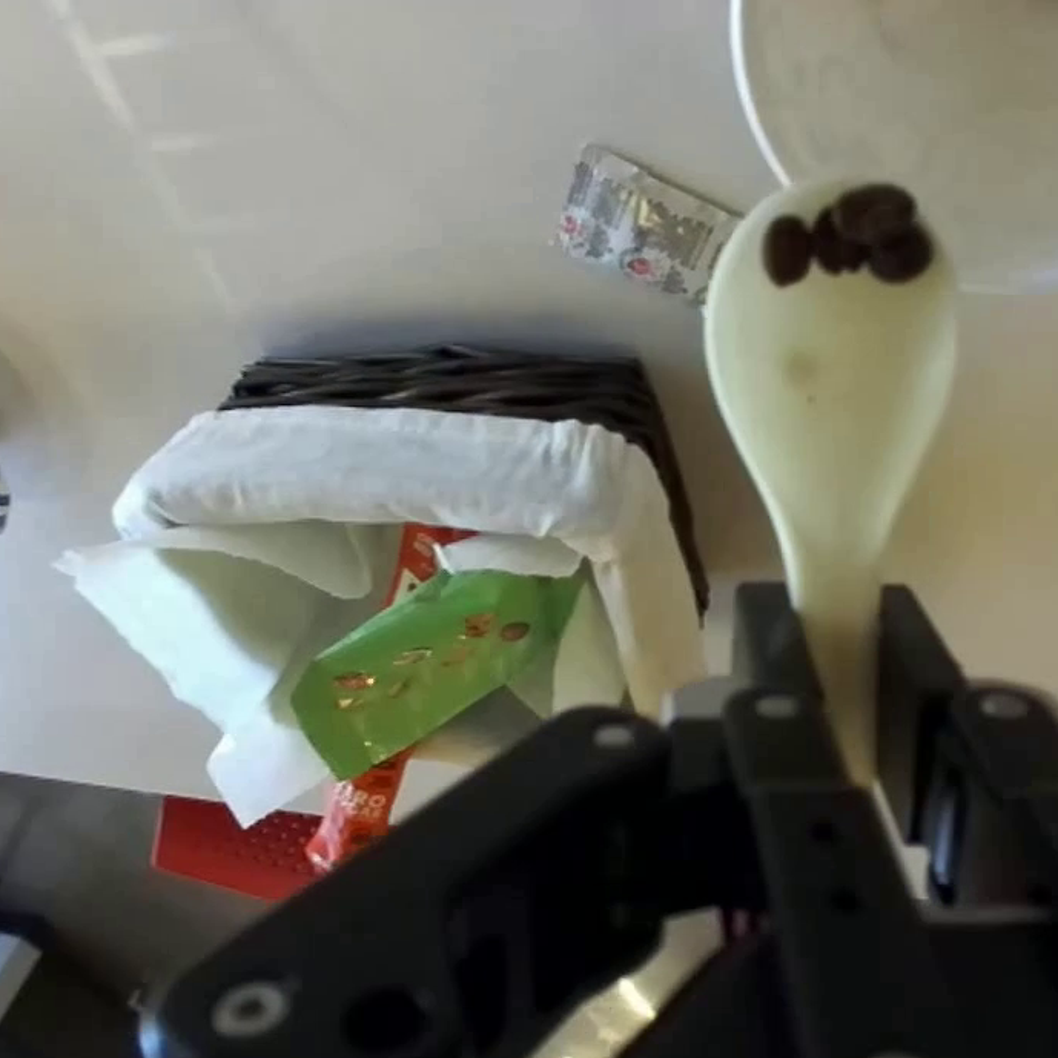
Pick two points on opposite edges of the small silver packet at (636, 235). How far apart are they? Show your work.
True size ~ 3.2 cm
Endpoints: (621, 271), (664, 175)
Size in the image = sqrt((664 - 621)**2 + (271 - 175)**2) = 105 px
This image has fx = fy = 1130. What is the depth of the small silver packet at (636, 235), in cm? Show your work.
Distance = focal length * true size / size in the image = 1130 * 3.2 / 105 = 34.4 cm
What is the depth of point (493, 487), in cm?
31.6
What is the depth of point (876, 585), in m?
0.157
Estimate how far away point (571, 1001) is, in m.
0.113
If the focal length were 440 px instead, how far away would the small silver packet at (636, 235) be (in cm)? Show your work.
Distance = focal length * true size / size in the image = 440 * 3.2 / 105 = 13.4 cm
